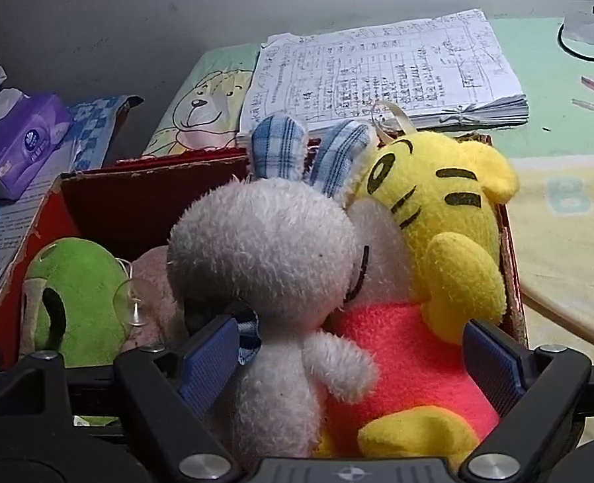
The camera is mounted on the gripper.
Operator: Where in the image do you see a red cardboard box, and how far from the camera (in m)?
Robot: (47,223), 0.309m
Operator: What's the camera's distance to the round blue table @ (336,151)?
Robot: no round blue table visible
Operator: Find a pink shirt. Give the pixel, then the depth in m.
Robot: (404,359), 0.190m
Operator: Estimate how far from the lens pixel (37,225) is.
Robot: roughly 0.297m
